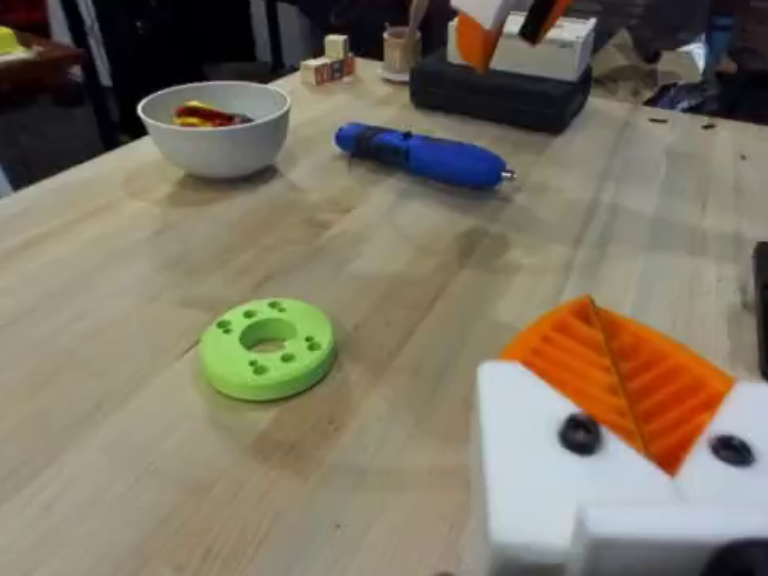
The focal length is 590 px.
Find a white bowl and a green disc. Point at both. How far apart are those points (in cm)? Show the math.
White bowl: pixel (219, 152), depth ≈ 57.7 cm
Green disc: pixel (266, 343), depth ≈ 41.9 cm
Difference in the image plane ≈ 19.9 cm
Depth difference = 57.7 − 41.9 = 15.8 cm
Straight-line distance = √(difference in the image plane² + depth difference²) = √(19.9² + 15.8²) = 25.4 cm
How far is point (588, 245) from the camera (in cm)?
56.1
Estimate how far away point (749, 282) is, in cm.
52.5
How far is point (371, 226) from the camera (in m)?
0.567
